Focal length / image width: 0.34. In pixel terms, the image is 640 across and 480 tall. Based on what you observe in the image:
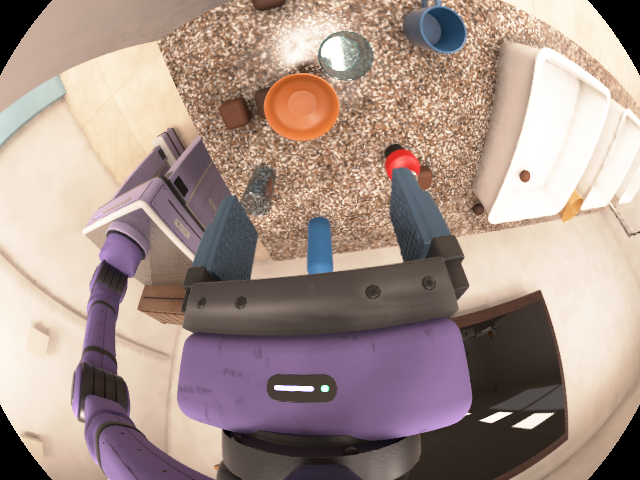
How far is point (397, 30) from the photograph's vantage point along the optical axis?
0.825ft

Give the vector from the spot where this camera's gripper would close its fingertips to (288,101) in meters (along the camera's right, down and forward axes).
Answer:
(-0.049, -0.202, 0.169)

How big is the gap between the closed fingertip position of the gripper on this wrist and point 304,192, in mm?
466

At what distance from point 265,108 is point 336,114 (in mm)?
108

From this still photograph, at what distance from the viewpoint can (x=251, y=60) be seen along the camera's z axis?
11.90 inches

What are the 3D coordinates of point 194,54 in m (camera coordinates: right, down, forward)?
(-0.251, -0.370, 0.267)

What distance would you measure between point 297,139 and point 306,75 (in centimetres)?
10.8

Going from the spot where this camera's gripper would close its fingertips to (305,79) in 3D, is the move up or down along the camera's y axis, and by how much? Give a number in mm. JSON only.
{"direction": "up", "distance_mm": 219}

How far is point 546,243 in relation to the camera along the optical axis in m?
1.710

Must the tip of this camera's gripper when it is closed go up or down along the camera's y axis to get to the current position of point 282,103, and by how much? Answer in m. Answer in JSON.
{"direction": "up", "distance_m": 0.197}

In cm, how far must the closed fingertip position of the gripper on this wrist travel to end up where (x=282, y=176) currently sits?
44.1

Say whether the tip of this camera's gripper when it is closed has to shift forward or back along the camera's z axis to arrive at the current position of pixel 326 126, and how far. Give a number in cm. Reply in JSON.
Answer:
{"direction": "forward", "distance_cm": 18.5}

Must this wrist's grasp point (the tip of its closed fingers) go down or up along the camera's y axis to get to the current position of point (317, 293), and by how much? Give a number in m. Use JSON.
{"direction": "down", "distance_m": 0.038}

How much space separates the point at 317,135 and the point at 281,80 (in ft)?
0.353

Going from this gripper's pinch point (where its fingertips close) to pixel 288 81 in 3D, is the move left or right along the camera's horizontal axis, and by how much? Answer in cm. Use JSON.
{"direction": "left", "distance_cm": 4.5}

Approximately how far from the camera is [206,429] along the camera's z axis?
51.15 inches

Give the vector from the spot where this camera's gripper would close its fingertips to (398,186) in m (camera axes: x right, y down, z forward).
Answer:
(0.042, -0.005, -0.026)

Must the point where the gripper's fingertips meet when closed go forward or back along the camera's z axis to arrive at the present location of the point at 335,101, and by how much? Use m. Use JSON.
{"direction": "forward", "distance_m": 0.149}

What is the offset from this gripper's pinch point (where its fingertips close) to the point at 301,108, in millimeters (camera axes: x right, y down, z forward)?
(-28, -193, 180)

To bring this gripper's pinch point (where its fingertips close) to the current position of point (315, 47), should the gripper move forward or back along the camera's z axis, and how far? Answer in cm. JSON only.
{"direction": "forward", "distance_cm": 16.2}
